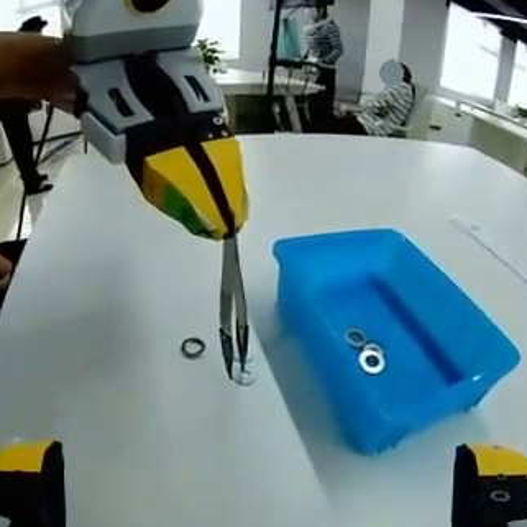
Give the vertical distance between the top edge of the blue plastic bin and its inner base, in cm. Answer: approx. 5.0 cm
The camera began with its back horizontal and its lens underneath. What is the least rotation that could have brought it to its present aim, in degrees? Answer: approx. 55°
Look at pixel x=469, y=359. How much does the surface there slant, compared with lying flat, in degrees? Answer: approx. 81°
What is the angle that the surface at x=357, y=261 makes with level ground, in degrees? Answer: approx. 84°
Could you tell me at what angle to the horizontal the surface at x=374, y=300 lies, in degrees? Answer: approx. 3°
